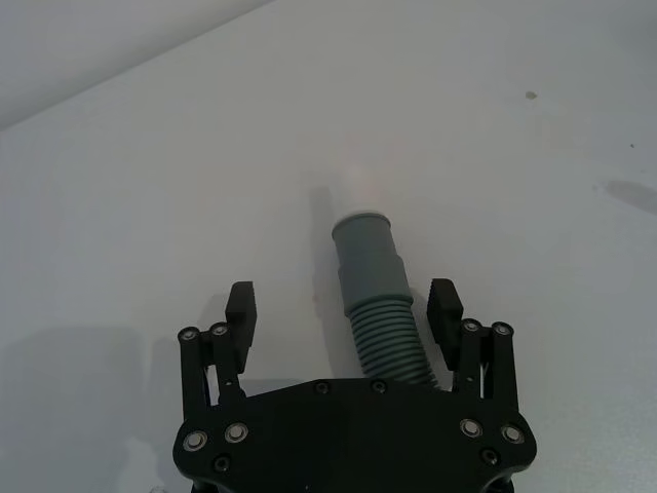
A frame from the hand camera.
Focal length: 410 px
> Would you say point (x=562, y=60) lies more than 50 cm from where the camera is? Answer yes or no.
No
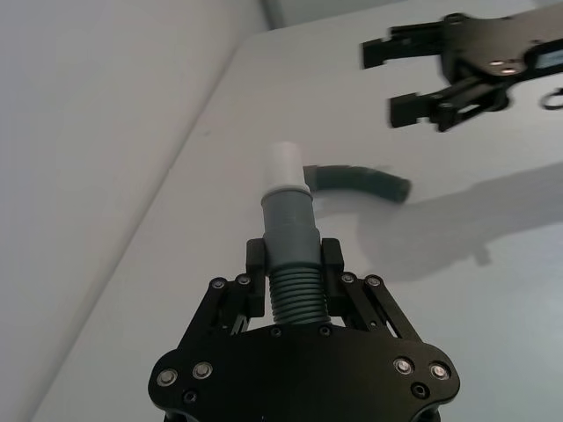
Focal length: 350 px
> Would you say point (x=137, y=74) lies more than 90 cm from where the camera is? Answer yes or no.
No
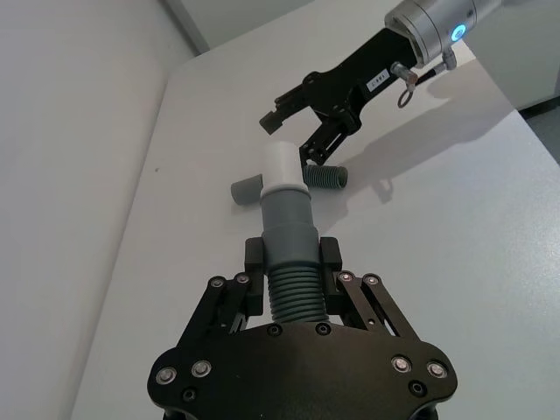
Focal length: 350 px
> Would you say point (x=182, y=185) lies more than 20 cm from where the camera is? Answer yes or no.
Yes
